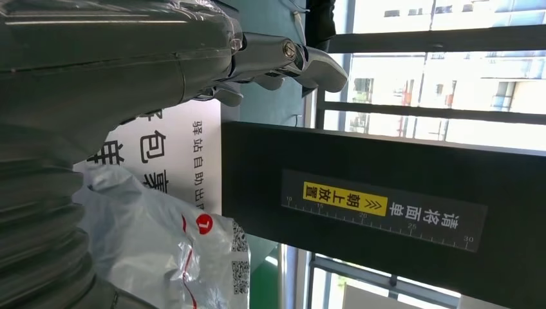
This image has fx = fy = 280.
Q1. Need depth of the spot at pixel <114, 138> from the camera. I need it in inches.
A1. 8.5 inches.

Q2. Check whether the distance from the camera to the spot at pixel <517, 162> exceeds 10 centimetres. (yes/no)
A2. Yes.

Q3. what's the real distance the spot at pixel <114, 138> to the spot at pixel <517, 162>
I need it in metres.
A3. 0.328 metres.

